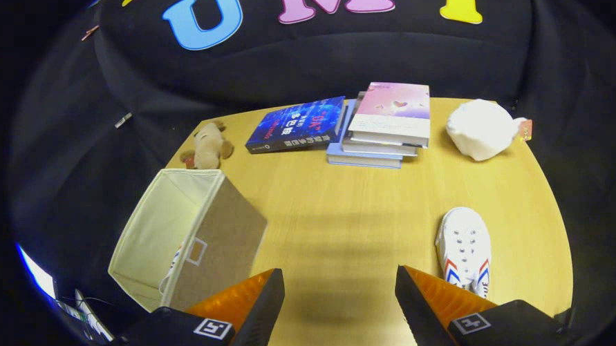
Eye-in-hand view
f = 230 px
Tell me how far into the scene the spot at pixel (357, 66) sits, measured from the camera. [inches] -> 26.9 inches.
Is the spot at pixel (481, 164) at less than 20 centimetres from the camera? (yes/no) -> No.
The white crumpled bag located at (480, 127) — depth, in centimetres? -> 34.4 centimetres.
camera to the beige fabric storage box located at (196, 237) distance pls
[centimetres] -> 27.9 centimetres.
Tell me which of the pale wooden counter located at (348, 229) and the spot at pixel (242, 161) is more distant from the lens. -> The spot at pixel (242, 161).
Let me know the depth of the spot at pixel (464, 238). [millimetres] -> 254 millimetres.
